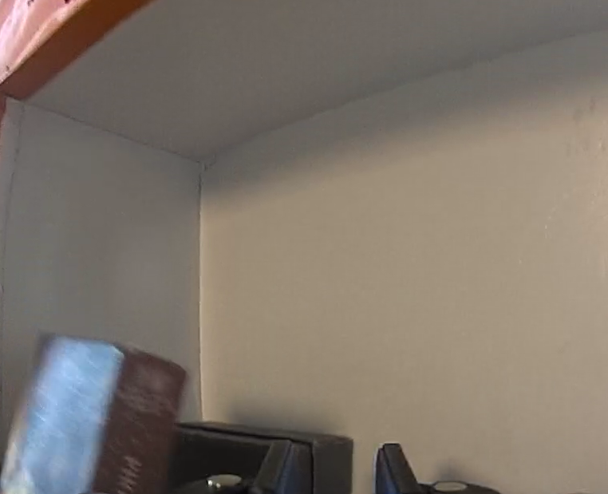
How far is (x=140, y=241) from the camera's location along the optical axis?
25.2cm

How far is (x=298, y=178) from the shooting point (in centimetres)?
25.0

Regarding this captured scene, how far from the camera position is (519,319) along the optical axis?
0.181 metres

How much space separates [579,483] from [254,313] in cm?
14.8

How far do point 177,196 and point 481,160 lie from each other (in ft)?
0.460

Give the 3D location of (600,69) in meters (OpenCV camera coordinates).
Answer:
(0.096, -0.061, 0.175)

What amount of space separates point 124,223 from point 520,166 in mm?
159

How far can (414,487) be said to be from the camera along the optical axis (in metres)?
0.100

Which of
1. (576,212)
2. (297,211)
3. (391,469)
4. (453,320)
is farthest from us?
(297,211)

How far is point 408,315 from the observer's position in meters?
0.207

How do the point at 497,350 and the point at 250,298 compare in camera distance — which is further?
the point at 250,298

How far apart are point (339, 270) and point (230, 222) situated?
0.212ft

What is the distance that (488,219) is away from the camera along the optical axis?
19.4 cm

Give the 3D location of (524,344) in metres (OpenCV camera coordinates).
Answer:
(0.070, 0.030, 0.178)

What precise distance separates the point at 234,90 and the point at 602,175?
13.5cm

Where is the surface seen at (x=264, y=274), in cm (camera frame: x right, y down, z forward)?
(-1.7, 1.2, 25.3)

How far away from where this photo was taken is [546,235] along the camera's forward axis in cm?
18.0

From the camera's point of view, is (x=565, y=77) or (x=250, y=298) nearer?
(x=565, y=77)

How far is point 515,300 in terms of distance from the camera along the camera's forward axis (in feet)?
0.601

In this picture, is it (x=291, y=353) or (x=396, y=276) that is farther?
(x=291, y=353)

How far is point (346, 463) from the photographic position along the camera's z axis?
20.6 centimetres

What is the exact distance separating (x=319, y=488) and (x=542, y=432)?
0.079 meters

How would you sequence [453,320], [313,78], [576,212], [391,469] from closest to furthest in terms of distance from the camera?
1. [391,469]
2. [576,212]
3. [453,320]
4. [313,78]
